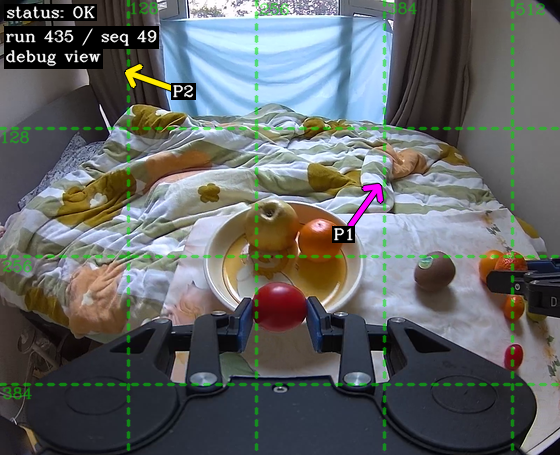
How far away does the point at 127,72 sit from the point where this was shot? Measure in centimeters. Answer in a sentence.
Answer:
The point at 127,72 is at a depth of 97.2 cm.
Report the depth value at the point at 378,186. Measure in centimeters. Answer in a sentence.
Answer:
The estimated depth of the point at 378,186 from the camera is 67.0 cm.
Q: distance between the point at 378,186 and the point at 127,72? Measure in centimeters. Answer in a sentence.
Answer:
The point at 378,186 and the point at 127,72 are 134.1 cm apart.
